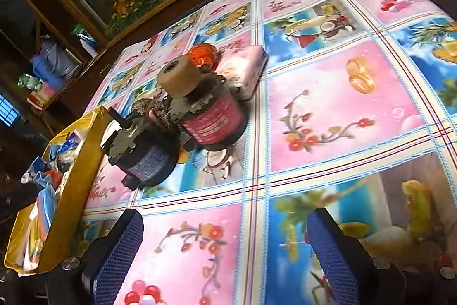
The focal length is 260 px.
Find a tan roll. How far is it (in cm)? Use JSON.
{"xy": [177, 77], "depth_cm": 19.7}
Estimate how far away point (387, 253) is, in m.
0.12
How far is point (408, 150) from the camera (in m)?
0.14
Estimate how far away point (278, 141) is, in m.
0.21
